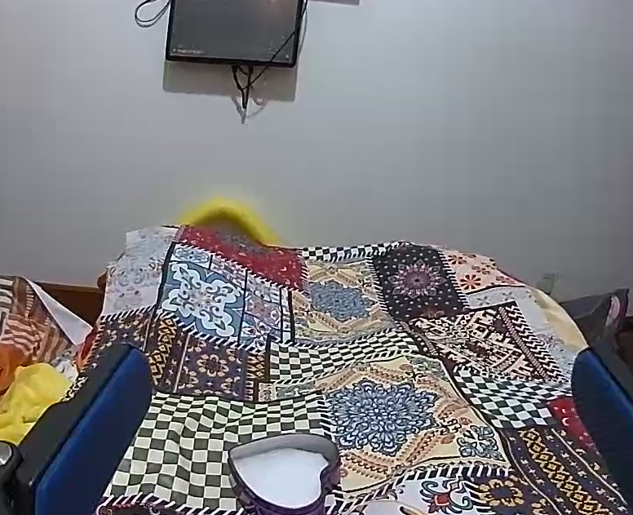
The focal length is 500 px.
additional distance the surface at (362, 13) beyond the surface at (333, 406) (inches) ... 34.6
the surface at (231, 462) depth (inches) ... 16.4
the surface at (383, 267) camera distance (inches) ... 39.6
which nearer the surface at (438, 99) vs the surface at (422, 281) ... surface at (422, 281)
depth to the surface at (225, 372) (inches) ... 25.3
the surface at (231, 462) → the surface at (333, 406) length (inches) ... 6.2
est. distance the surface at (422, 281) to the surface at (438, 99) (inches) ... 33.1
